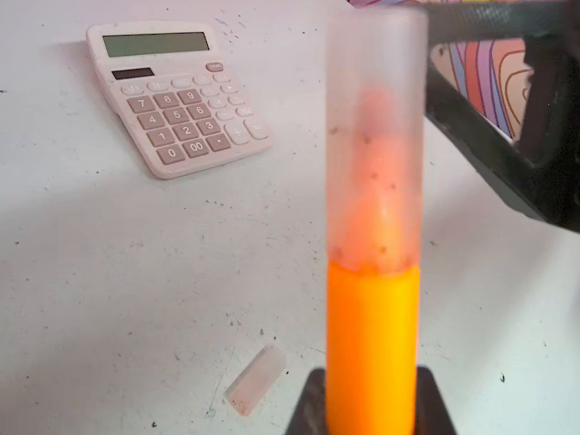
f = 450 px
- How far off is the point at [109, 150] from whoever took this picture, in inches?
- The camera is 14.7 inches from the point at [109, 150].
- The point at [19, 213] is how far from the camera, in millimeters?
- The camera is 320 millimeters from the point at [19, 213].
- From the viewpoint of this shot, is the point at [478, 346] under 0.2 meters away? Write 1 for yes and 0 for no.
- 0
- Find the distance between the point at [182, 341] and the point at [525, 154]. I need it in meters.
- I'd say 0.235 meters.
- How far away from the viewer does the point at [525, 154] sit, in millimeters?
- It's roughly 128 millimeters from the lens.
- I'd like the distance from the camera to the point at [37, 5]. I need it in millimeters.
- Close to 457 millimeters.
